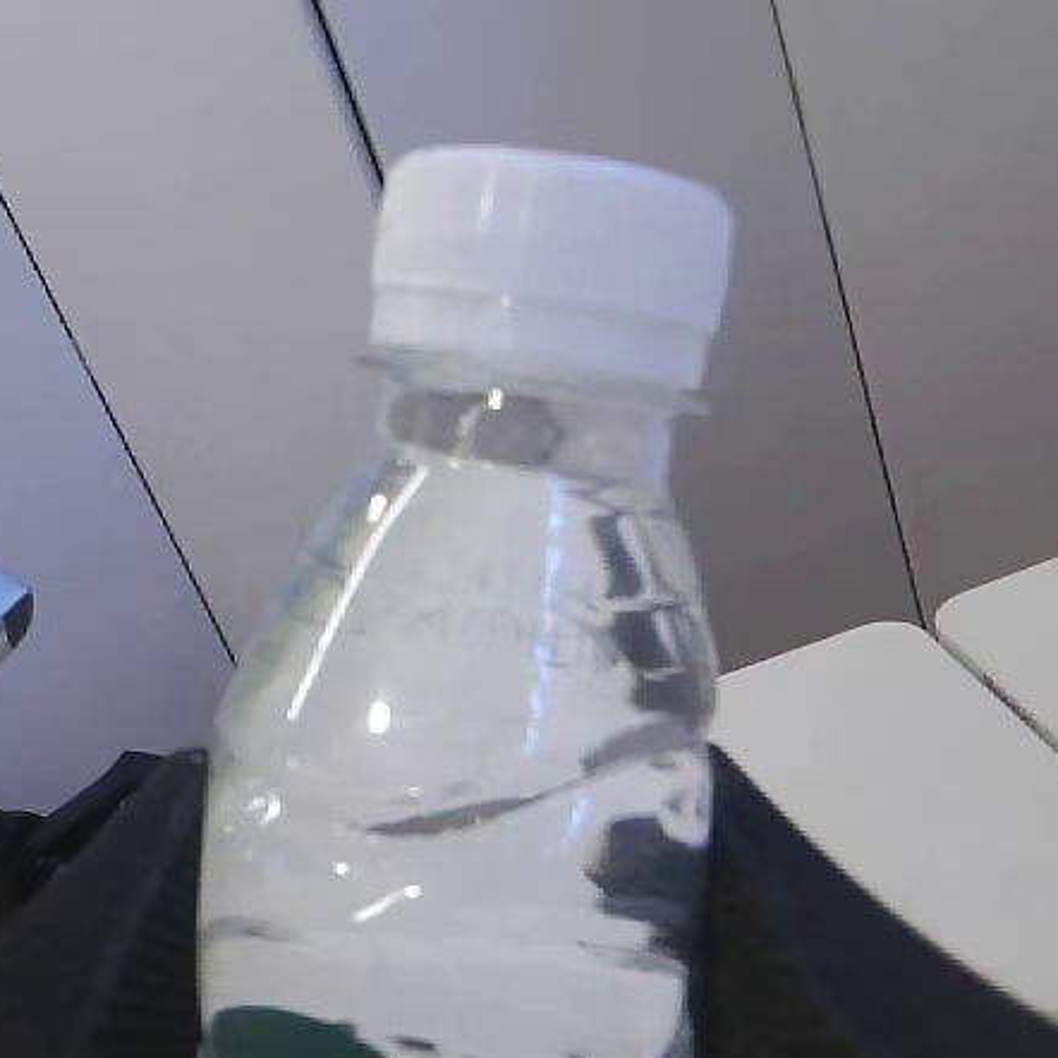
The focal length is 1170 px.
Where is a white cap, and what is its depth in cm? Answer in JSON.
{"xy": [525, 262], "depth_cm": 9.8}
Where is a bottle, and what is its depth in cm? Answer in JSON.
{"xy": [455, 831], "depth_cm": 9.4}
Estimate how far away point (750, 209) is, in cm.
124.4
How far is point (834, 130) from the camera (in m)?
1.221
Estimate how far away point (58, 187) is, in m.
1.222
